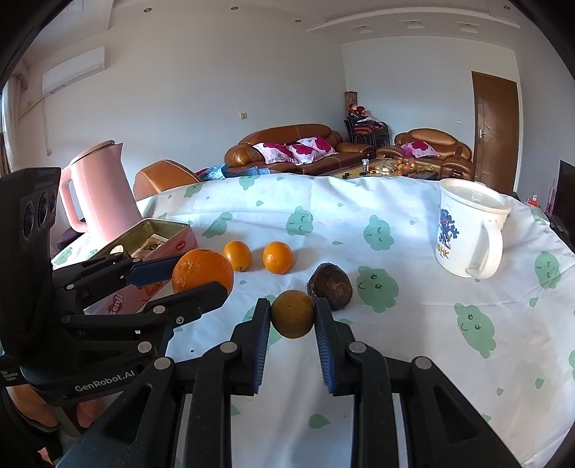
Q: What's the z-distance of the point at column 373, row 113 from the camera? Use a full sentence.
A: In camera coordinates, the point at column 373, row 113 has a depth of 3.51 m.
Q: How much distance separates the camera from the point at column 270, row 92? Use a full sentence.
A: The point at column 270, row 92 lies at roughly 2.65 m from the camera.
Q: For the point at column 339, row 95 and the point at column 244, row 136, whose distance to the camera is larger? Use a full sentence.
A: Seen from the camera, of the point at column 339, row 95 and the point at column 244, row 136 the further one is the point at column 339, row 95.
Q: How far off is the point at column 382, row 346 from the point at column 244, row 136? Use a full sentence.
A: The Euclidean distance from the point at column 244, row 136 to the point at column 382, row 346 measures 3.05 m.
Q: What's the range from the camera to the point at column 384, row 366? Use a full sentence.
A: The point at column 384, row 366 is at a depth of 0.07 m.
